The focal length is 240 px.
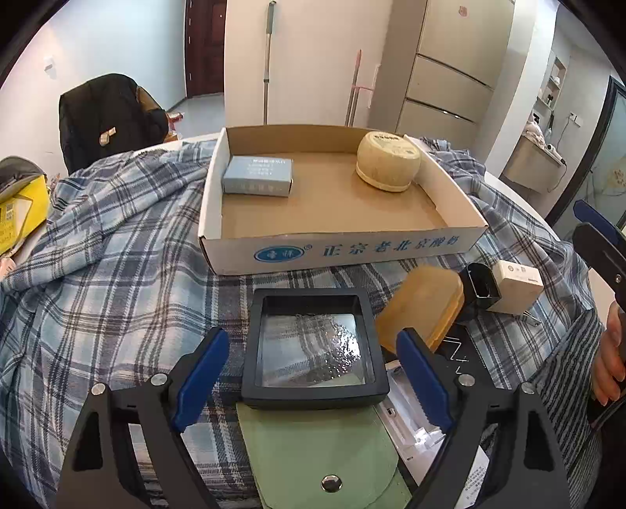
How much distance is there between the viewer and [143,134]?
0.877 metres

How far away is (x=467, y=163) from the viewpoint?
0.317 m

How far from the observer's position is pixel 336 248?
0.520 ft

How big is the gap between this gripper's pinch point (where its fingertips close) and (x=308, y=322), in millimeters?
22

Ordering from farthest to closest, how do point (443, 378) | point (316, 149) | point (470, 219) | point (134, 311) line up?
point (316, 149) → point (470, 219) → point (134, 311) → point (443, 378)

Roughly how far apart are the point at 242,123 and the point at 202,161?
1.365 metres

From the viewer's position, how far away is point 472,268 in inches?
5.79

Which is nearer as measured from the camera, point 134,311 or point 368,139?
point 134,311

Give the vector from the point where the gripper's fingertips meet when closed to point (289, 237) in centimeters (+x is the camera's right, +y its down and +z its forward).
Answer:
(-1.4, -5.1, 1.2)

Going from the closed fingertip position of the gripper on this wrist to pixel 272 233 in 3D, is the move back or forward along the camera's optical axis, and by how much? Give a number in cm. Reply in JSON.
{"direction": "forward", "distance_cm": 6.3}

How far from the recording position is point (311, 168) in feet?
0.860

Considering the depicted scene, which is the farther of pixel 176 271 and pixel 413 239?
pixel 413 239

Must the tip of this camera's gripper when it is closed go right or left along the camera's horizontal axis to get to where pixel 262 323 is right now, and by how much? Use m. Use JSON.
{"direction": "left", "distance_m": 0.029}

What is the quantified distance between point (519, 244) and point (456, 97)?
1.123 metres

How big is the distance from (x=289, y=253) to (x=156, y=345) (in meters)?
0.101

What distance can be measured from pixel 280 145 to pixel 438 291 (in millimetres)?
242

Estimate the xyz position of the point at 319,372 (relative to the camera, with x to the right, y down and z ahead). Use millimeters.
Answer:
(3, 61, 126)

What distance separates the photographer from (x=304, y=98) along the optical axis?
123.4 centimetres

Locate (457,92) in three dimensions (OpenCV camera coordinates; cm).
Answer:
(72.9, -86.4, 81.5)

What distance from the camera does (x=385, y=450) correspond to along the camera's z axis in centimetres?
9.1

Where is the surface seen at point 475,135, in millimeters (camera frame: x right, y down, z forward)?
(943, -746, 1009)

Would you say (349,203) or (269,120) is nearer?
(349,203)

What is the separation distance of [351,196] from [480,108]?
1331mm

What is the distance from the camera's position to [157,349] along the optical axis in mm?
109

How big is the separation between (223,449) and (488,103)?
1.596 m

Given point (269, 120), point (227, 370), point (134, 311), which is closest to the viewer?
point (227, 370)

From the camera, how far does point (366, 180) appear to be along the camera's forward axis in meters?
0.254
